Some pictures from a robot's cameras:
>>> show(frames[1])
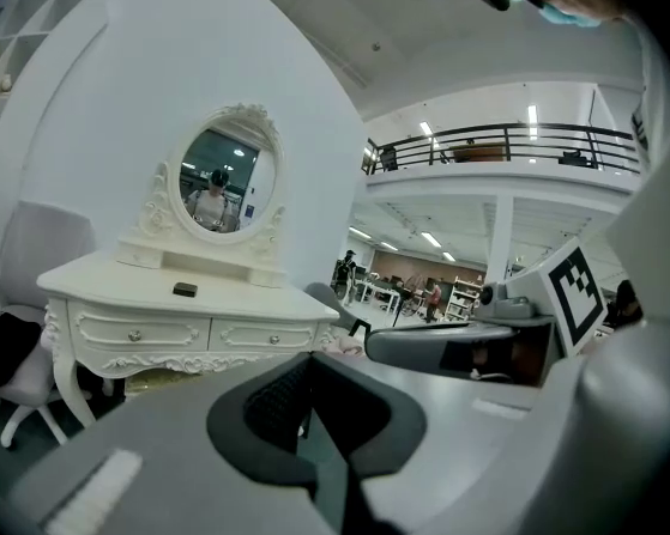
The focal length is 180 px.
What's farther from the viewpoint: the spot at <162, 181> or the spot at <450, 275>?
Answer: the spot at <450, 275>
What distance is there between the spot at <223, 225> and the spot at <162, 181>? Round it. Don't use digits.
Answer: thirty-four centimetres
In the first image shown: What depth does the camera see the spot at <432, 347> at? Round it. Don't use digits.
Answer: ten centimetres
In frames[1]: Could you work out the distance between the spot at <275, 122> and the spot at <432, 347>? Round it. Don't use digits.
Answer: one hundred nine centimetres
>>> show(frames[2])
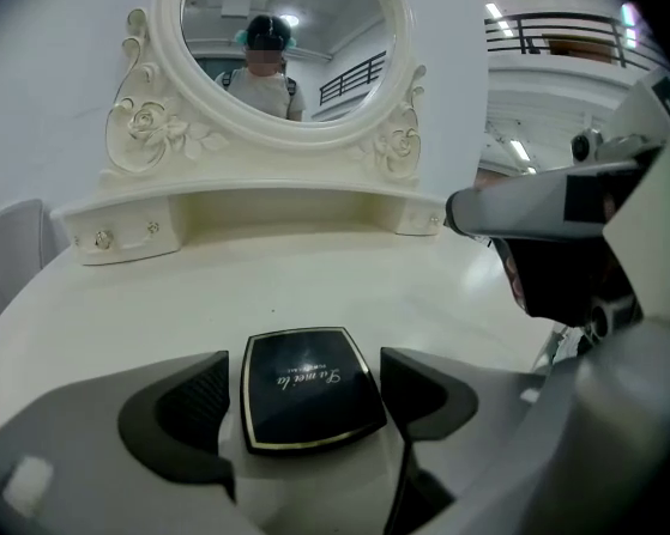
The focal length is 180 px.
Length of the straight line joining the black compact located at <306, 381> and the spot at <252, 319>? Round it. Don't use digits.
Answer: eight centimetres
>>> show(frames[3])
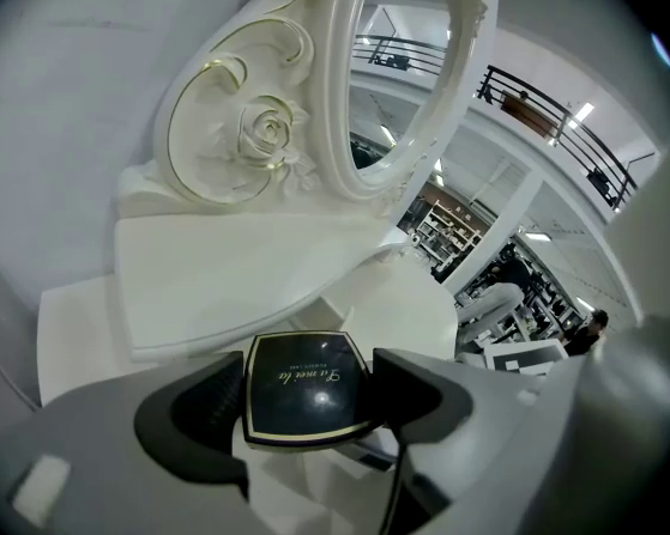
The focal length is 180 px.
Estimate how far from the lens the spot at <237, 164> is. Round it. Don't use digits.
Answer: fifteen centimetres
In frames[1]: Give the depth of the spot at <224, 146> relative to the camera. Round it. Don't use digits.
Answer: sixty-six centimetres
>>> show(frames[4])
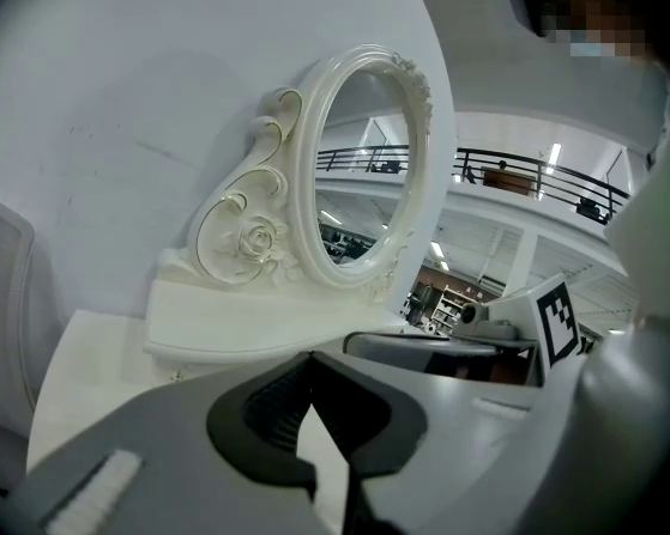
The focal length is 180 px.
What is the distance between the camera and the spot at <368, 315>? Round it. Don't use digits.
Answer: fifty-three centimetres
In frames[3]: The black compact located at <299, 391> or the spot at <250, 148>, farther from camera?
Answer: the spot at <250, 148>
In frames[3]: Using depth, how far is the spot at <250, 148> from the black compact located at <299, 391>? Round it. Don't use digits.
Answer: nineteen centimetres
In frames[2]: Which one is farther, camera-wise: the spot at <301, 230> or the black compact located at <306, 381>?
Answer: the spot at <301, 230>
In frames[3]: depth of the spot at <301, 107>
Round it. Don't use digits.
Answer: fifteen centimetres
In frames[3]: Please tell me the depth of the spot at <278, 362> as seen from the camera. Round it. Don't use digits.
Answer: nine centimetres
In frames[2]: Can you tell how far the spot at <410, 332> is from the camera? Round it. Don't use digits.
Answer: fifteen centimetres
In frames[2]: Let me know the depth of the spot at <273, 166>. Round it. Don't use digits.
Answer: twenty-nine centimetres
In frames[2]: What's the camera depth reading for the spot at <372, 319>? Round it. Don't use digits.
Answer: sixteen centimetres
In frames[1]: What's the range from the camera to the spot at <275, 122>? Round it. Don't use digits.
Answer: seventy-five centimetres
